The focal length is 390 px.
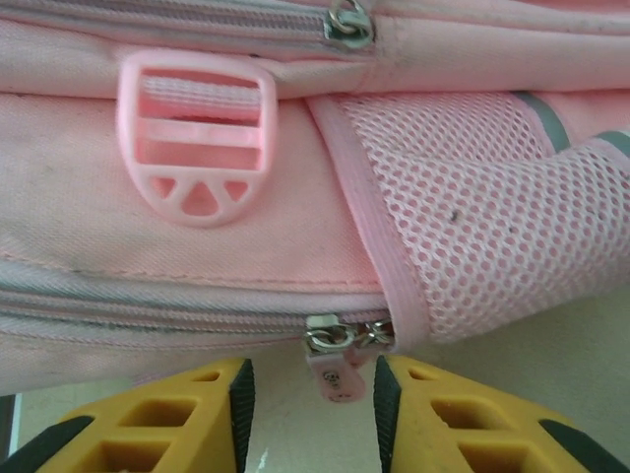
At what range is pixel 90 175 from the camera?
103 mm

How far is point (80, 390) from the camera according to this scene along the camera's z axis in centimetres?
23.2

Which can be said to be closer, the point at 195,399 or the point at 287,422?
the point at 195,399

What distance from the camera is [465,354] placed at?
178mm

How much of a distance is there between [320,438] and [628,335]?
14.1cm

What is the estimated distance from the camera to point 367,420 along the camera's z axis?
0.176 meters

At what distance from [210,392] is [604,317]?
177 millimetres

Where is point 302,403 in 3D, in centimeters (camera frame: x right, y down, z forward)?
(-0.5, 8.3, 18.9)

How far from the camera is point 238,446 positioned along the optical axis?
0.270ft

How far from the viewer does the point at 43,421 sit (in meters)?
0.229

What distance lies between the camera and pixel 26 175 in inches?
3.90

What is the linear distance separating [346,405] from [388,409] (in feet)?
0.352

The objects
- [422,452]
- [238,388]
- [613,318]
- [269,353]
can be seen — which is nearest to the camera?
[422,452]

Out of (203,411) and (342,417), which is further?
(342,417)

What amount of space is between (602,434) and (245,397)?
0.483 ft

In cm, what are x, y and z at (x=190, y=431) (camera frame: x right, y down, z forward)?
(-1.9, 3.1, 6.0)

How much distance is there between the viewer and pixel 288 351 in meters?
0.204
